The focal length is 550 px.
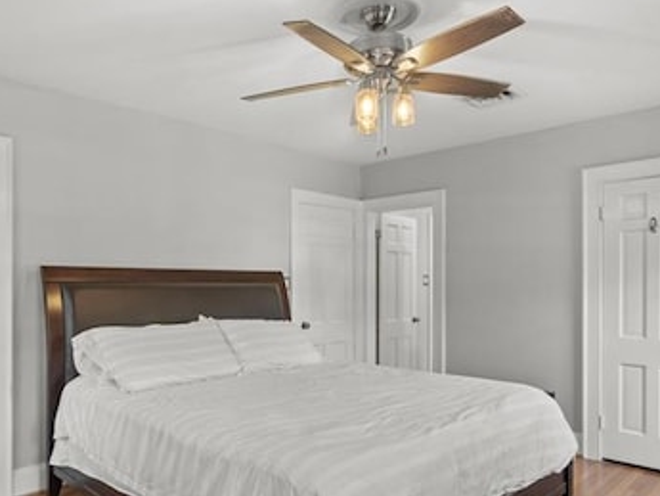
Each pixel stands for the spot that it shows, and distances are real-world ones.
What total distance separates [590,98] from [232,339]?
2.89 m

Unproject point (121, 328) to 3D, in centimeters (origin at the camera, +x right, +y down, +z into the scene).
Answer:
(-129, 50, 325)

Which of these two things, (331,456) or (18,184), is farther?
(18,184)

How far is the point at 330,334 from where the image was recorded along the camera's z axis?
5376 millimetres

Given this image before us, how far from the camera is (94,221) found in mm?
3633

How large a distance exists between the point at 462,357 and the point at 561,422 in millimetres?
2114

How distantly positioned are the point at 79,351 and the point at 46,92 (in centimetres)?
168

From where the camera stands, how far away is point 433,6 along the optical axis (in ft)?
8.54

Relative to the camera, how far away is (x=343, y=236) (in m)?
5.63

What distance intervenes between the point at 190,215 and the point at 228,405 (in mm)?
2135

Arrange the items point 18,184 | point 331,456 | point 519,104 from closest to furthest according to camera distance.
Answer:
point 331,456, point 18,184, point 519,104

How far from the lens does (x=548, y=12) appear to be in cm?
274

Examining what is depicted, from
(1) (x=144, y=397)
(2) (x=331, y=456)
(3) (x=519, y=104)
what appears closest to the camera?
(2) (x=331, y=456)

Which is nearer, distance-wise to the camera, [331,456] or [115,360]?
[331,456]

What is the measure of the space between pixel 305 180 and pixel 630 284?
2761 mm

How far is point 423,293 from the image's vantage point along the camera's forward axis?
21.6ft

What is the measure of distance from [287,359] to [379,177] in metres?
2.66

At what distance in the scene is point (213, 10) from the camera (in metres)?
2.55

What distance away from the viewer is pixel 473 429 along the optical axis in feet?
7.59

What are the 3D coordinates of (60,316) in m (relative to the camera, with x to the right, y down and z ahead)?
(-1.68, 0.43, 3.22)

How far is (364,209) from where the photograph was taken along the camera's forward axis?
5.82 meters

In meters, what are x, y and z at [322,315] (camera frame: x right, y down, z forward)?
(-0.10, 0.66, 5.32)

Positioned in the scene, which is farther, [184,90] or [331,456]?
[184,90]
